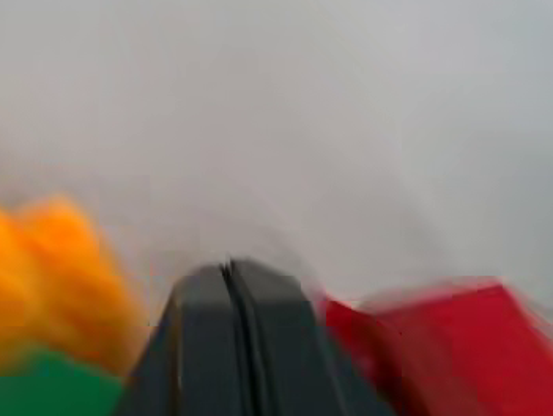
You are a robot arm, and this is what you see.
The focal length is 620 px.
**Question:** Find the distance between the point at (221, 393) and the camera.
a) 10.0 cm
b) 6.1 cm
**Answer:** b) 6.1 cm

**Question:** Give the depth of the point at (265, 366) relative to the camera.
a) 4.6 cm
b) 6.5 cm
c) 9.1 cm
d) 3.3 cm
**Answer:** b) 6.5 cm

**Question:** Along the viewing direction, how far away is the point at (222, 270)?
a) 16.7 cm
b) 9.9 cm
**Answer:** b) 9.9 cm

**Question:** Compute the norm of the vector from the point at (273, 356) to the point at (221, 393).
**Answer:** 0.7 cm

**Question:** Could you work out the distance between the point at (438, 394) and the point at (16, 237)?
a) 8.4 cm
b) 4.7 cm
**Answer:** a) 8.4 cm

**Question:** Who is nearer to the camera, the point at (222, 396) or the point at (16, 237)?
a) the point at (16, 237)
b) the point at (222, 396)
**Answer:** b) the point at (222, 396)

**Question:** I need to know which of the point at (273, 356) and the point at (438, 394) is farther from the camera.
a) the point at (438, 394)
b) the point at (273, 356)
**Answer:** a) the point at (438, 394)

